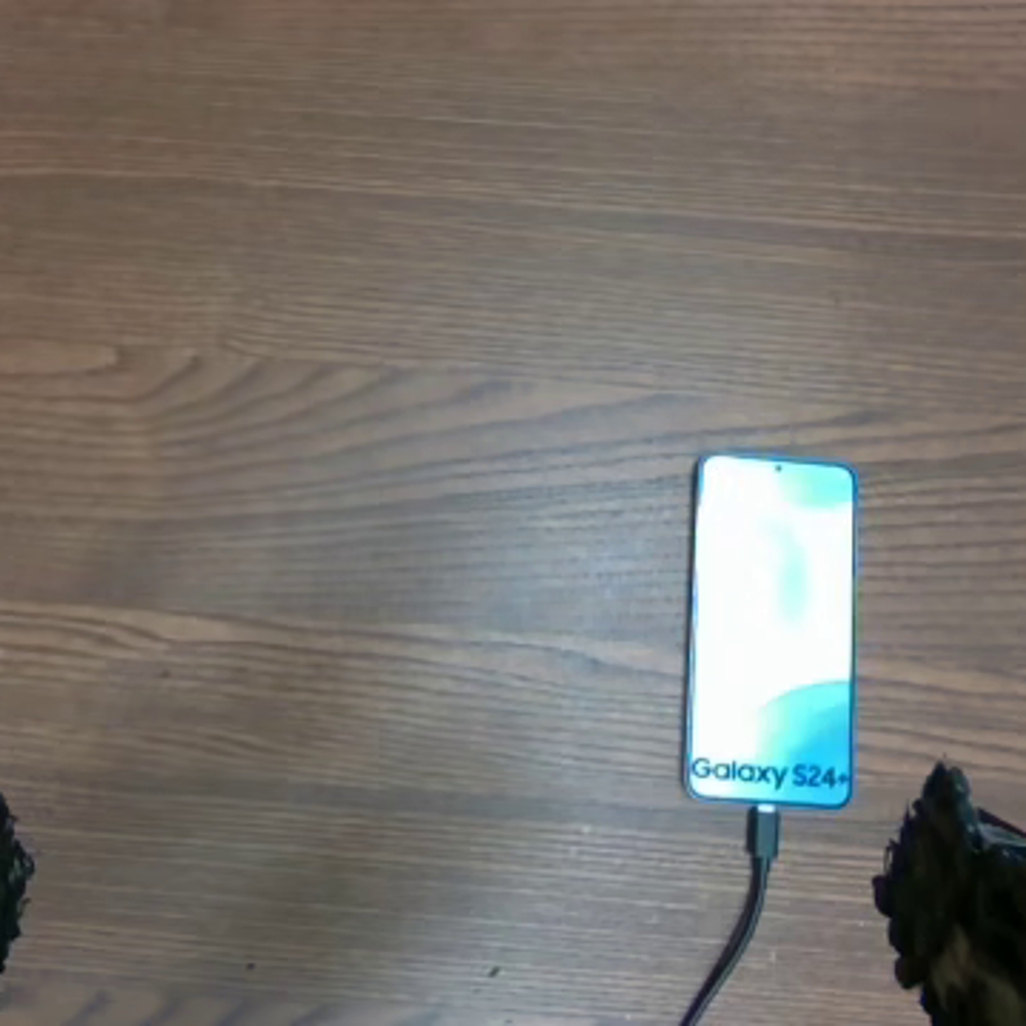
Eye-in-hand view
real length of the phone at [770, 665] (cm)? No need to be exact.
16 centimeters
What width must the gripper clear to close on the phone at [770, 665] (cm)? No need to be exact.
7 centimeters
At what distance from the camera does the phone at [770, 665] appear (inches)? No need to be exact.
17 inches
